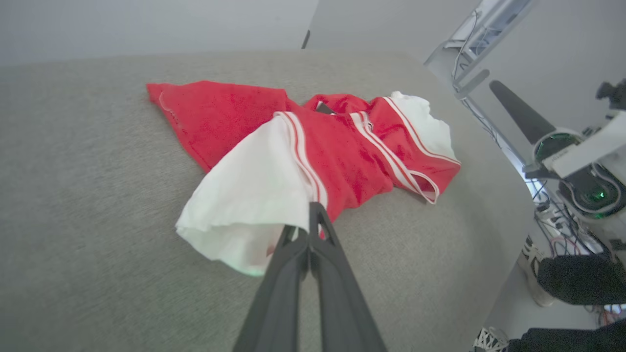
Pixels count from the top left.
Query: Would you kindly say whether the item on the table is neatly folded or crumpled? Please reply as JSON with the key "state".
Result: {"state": "crumpled"}
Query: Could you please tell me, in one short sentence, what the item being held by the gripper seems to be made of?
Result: It seems to be made of soft fabric.
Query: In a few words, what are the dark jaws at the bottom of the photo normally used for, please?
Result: Gripping and picking up objects
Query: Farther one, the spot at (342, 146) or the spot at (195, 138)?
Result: the spot at (342, 146)
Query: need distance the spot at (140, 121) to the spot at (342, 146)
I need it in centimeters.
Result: 19.1 centimetres
